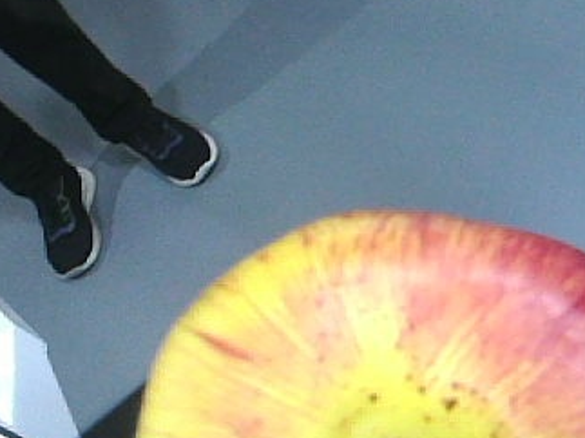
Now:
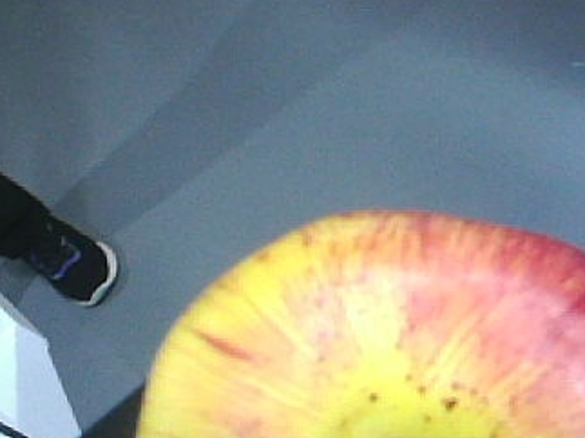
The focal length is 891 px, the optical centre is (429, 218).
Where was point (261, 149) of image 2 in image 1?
[355, 41]
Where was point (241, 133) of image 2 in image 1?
[333, 28]
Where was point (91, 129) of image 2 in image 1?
[178, 37]
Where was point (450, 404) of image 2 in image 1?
moved
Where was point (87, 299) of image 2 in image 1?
[192, 180]
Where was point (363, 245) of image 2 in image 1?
moved
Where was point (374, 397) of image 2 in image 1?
moved
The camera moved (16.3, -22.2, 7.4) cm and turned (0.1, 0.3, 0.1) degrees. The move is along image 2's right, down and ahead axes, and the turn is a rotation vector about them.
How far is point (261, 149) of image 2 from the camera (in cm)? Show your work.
Match in image 1: (355, 41)
Lens distortion: small
Without the rotation = (355, 41) rotated by (-0.1, -0.3, -0.1) degrees = (350, 43)
Parallax in y = 43 - 149 = -106 px
Pixels from centre = 43 - 218 = -175 px
Depth = (focal length · move down - pixels from centre · move ahead) / parallax = (891 · (-22.2) - (-175) · 7.4) / (-106) = (-19780.2 - (-1295)) / (-106) = -18485.2 / (-106) = 174.4 cm
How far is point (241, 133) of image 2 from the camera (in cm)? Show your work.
Match in image 1: (333, 28)
Lens distortion: small
Without the rotation = (333, 28) rotated by (-0.1, -0.3, -0.1) degrees = (328, 30)
Parallax in y = 30 - 133 = -103 px
Pixels from centre = 30 - 218 = -188 px
Depth = (focal length · move down - pixels from centre · move ahead) / parallax = (891 · (-22.2) - (-188) · 7.4) / (-103) = (-19780.2 - (-1391.2)) / (-103) = -18389 / (-103) = 178.5 cm
